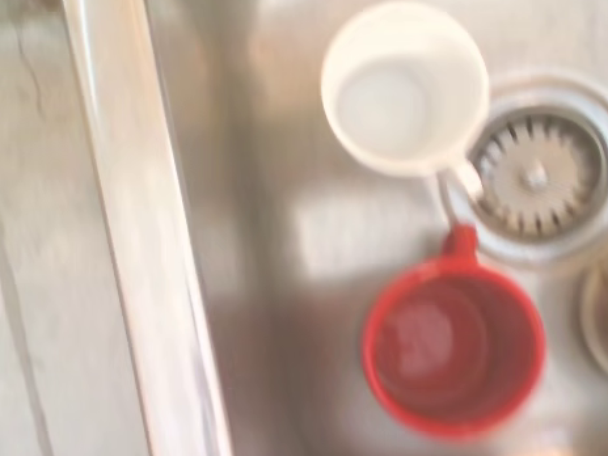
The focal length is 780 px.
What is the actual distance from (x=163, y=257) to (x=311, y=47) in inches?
9.73

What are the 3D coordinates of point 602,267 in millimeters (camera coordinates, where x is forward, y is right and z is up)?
(472, 181, -24)

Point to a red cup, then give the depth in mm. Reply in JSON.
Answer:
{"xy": [452, 345], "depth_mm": 488}

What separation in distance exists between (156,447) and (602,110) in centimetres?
35.0

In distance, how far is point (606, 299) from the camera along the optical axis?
0.46m

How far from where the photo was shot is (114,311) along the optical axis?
0.49 meters

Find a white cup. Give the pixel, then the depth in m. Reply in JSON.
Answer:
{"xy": [405, 87], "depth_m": 0.479}

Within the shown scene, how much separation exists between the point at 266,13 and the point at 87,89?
23.1 centimetres

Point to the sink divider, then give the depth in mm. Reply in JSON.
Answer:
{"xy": [151, 269], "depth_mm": 282}

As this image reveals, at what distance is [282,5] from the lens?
0.49m

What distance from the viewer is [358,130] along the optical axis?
480mm

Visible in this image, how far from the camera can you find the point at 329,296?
492 millimetres

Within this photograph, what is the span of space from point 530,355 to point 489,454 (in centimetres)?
10.7

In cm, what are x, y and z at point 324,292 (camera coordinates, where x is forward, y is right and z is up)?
(49.2, 1.3, -4.1)

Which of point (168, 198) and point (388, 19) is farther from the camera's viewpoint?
point (388, 19)

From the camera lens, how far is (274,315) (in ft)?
1.58

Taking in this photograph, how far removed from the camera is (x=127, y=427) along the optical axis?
49.5 centimetres

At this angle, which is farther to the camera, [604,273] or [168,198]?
[604,273]

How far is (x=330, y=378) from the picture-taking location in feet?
1.62
